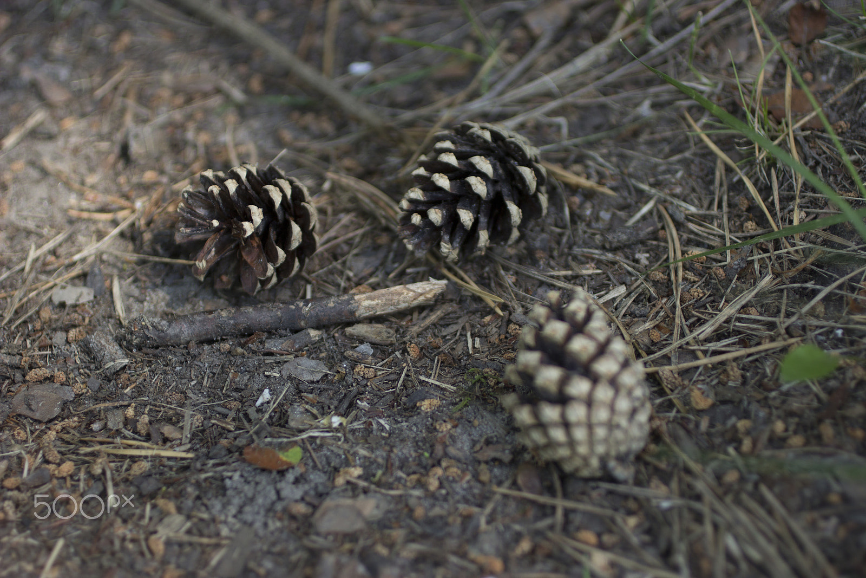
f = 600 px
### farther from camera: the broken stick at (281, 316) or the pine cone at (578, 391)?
the broken stick

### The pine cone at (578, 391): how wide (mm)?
34 millimetres

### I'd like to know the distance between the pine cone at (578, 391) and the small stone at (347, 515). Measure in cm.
7 centimetres

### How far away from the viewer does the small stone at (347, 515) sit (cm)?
16 centimetres

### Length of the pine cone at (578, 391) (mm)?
48 millimetres

